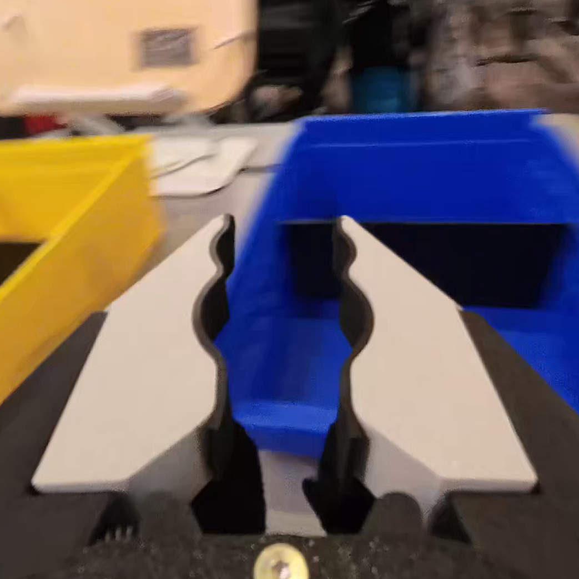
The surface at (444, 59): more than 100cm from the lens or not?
Yes.

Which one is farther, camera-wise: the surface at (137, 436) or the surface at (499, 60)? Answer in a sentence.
That would be the surface at (499, 60).

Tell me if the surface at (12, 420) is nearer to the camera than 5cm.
No.

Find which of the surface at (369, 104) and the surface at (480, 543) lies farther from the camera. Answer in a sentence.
My answer is the surface at (369, 104).

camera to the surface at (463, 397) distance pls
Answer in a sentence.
That's 7.6cm.

